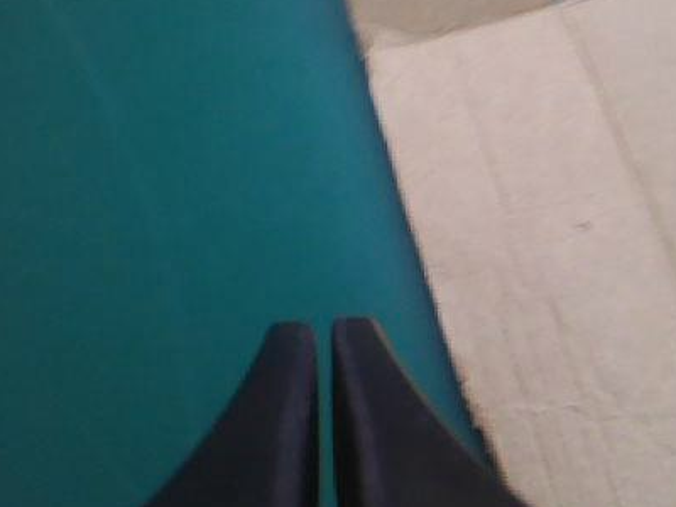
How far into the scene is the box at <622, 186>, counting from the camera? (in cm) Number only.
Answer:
35.6
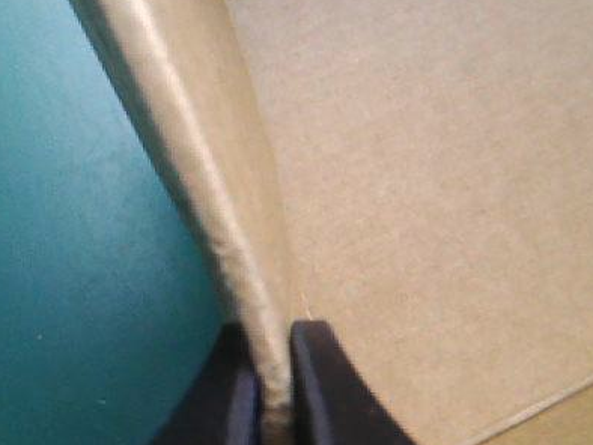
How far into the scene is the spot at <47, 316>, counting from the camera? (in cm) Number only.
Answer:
30.1
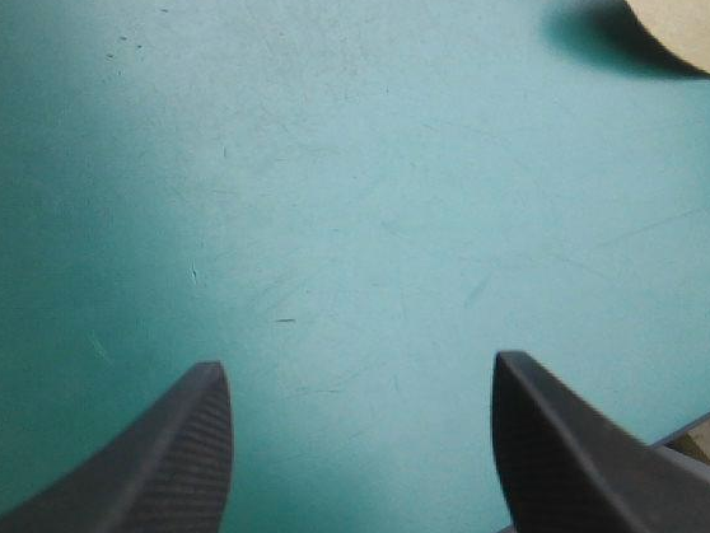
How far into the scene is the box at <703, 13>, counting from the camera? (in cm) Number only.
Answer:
35.1
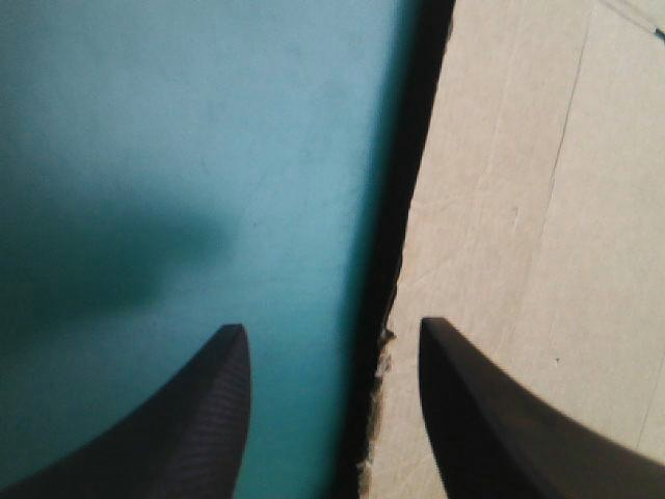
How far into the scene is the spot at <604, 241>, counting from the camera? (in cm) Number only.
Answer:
27.1
